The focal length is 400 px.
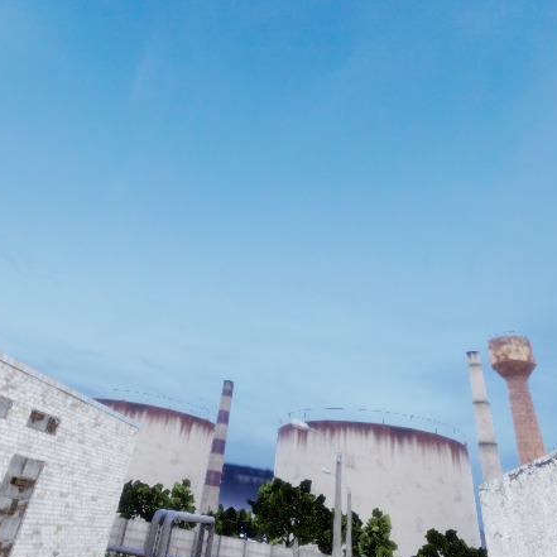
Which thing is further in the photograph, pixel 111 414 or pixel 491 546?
pixel 111 414

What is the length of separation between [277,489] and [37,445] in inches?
1260

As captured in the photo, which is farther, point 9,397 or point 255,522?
point 255,522

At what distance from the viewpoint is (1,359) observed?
68.9 feet

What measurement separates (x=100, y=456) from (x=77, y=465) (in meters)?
2.59

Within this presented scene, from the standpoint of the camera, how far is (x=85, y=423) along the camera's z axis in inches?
1116

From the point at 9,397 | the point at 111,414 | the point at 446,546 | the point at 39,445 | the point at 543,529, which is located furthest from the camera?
the point at 446,546

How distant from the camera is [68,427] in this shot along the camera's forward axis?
1051 inches

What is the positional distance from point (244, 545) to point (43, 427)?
2883cm

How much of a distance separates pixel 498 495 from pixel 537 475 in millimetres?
3877

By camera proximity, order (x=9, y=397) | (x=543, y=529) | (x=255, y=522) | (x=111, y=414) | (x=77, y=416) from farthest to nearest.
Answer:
(x=255, y=522), (x=111, y=414), (x=77, y=416), (x=9, y=397), (x=543, y=529)

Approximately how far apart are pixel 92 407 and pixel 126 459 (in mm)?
7345

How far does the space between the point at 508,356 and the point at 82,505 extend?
3068 inches

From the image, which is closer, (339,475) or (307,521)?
(339,475)

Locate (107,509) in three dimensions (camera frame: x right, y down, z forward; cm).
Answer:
(-1343, 1794, 3122)

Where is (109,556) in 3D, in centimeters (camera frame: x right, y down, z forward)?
(-1889, 3054, 4445)

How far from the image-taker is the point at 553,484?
10265 millimetres

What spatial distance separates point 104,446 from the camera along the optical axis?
30.6 metres

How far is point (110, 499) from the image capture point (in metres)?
31.5

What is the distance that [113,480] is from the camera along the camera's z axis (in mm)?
31810

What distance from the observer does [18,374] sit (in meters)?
22.4

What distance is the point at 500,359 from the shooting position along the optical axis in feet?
269

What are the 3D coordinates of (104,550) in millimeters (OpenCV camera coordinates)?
(-13512, 20741, 30834)
